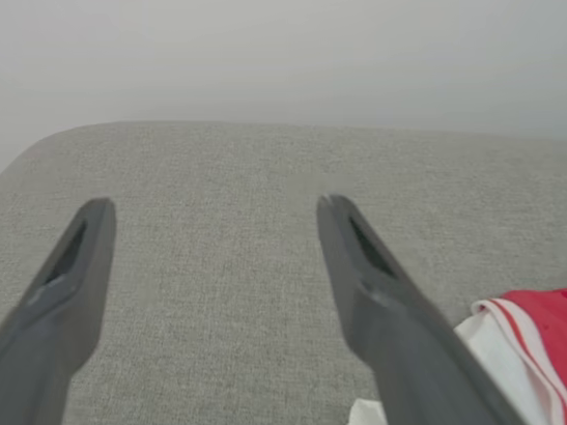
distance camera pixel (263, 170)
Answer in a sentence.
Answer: The camera sees pixel (263, 170) at a depth of 37.2 cm.
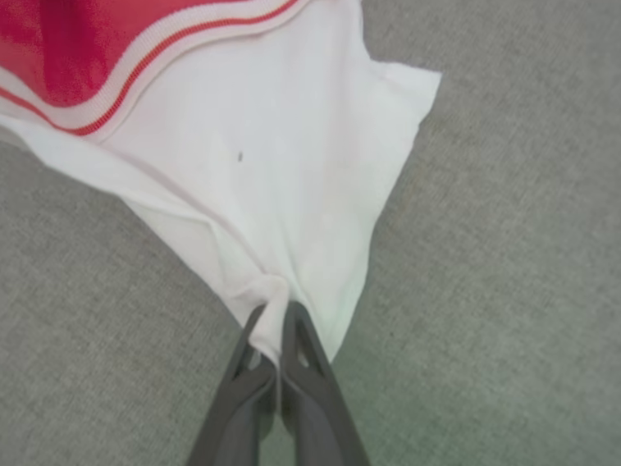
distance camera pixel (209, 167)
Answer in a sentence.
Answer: The camera sees pixel (209, 167) at a depth of 12.2 cm.
